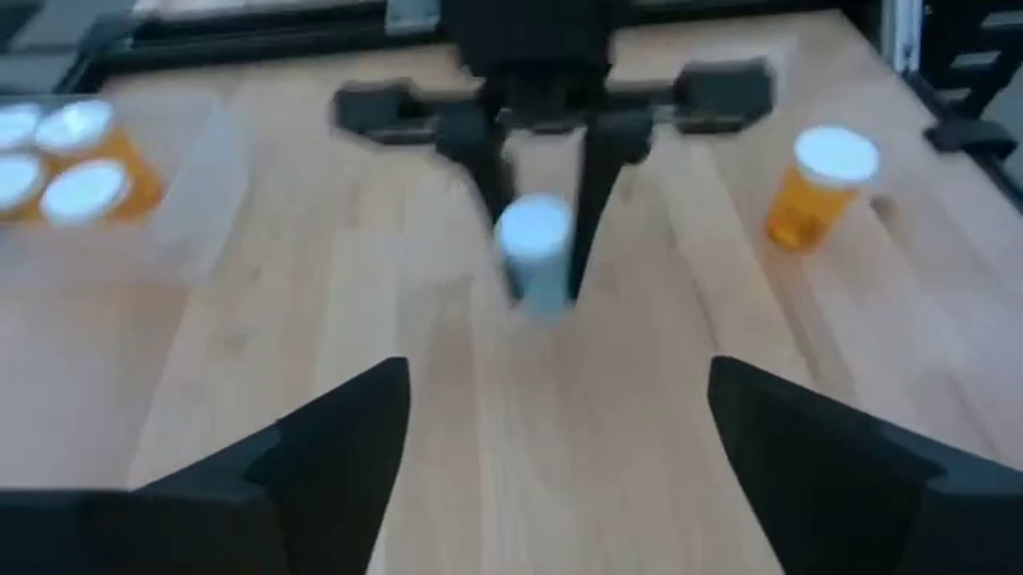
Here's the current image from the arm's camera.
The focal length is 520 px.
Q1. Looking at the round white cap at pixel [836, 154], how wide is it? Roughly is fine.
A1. 4 cm

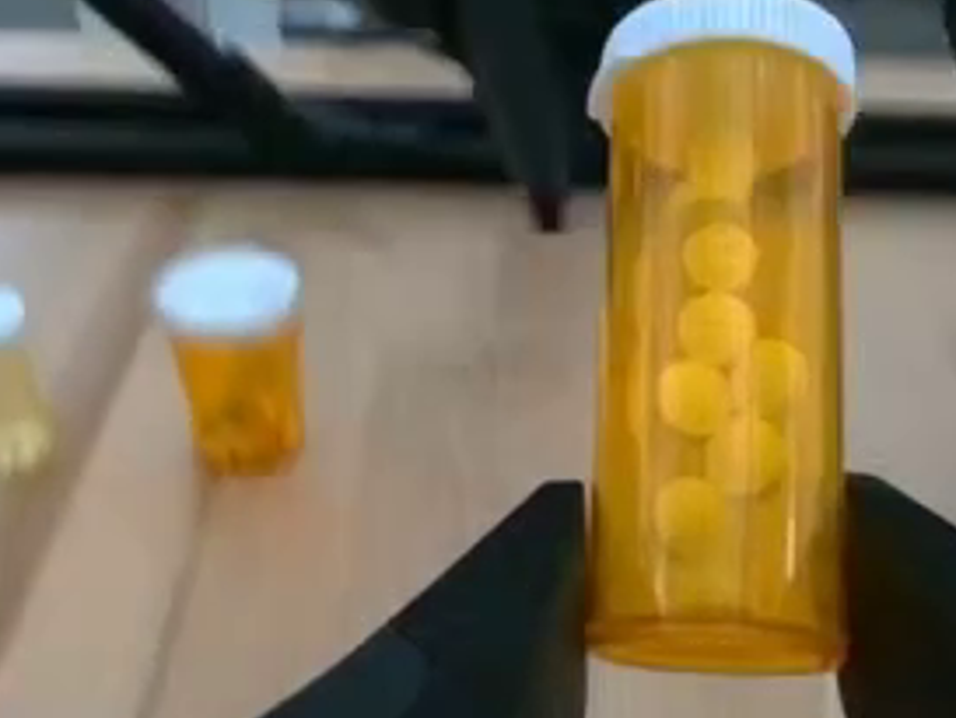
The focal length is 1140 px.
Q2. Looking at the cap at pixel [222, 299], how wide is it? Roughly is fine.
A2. 4 cm

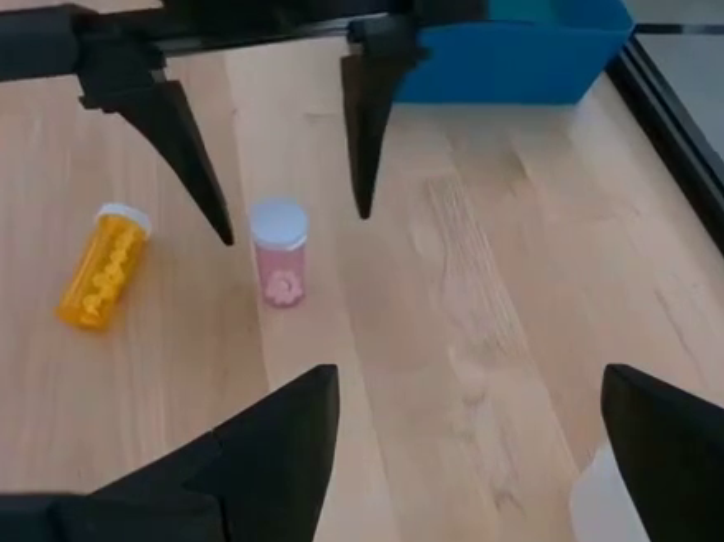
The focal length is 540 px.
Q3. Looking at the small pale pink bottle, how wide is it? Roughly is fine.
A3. 2 cm

